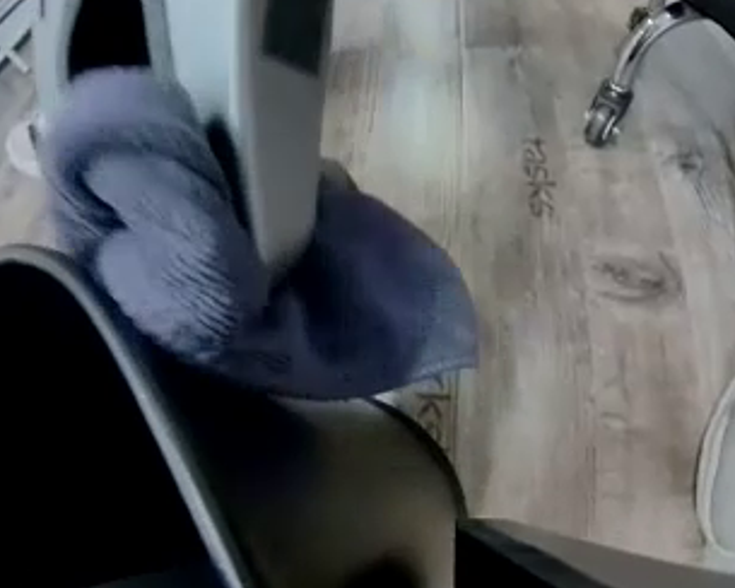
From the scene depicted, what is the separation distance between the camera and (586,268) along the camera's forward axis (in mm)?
277

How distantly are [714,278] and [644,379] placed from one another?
4.94 inches

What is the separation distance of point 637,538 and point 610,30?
625 millimetres

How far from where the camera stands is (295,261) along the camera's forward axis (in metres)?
0.098

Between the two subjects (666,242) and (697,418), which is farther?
(666,242)

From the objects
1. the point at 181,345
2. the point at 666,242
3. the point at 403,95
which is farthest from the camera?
the point at 403,95

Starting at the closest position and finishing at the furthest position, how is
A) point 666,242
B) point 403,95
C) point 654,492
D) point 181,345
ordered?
point 181,345 → point 654,492 → point 666,242 → point 403,95

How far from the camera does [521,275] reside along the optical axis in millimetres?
290

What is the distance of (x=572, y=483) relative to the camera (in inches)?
8.47

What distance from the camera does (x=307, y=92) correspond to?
3.11 inches

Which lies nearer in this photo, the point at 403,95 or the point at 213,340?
the point at 213,340

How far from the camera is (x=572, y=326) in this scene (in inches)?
10.30

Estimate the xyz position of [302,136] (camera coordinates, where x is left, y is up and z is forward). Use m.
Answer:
(0.015, 0.036, 0.083)

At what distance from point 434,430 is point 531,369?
3.51 inches

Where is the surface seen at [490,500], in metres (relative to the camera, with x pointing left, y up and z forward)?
(-0.087, -0.150, 0.227)

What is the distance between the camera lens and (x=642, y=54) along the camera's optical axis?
24.0cm

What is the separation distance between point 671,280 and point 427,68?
379mm

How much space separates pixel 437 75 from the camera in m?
0.422

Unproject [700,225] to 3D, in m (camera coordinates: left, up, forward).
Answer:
(-0.310, 0.077, 0.261)

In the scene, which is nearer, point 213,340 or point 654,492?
point 213,340

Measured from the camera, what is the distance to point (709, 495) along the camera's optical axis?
16.4cm

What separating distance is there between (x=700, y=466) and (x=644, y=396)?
7.2 cm

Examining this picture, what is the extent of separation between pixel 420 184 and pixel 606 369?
0.798ft
